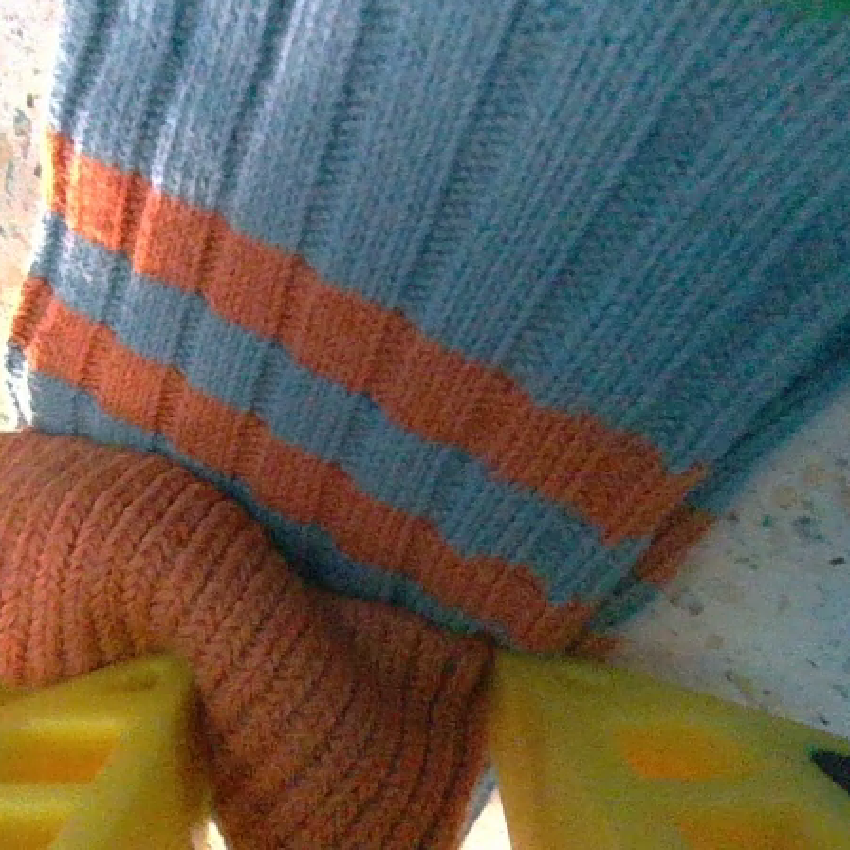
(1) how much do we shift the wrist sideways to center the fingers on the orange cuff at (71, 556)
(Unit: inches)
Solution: 1.2 left
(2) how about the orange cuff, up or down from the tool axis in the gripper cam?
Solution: up
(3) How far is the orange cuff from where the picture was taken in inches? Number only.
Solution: 3.2
